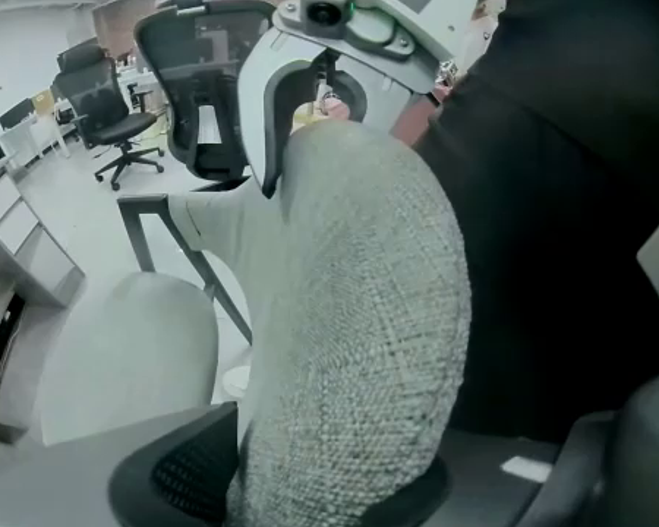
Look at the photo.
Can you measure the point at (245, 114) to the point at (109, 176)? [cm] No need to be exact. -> Roughly 237 centimetres.
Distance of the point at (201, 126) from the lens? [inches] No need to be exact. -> Looks like 30 inches.
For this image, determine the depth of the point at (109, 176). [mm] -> Estimated at 1359 millimetres.
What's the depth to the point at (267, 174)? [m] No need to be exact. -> 0.15 metres, roughly.
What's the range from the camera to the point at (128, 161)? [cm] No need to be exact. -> I'd estimate 135 centimetres.
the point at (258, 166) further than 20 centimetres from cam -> No.
